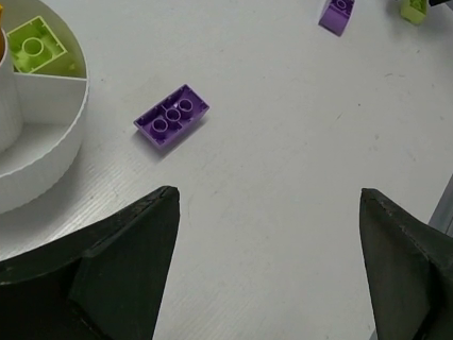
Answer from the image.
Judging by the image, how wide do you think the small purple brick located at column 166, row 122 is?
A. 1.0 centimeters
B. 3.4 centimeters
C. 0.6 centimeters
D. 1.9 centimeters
B

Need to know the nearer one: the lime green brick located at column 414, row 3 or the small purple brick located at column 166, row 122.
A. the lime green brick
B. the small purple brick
B

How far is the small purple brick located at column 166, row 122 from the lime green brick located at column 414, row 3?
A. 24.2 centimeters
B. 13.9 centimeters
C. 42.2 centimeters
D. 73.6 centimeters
C

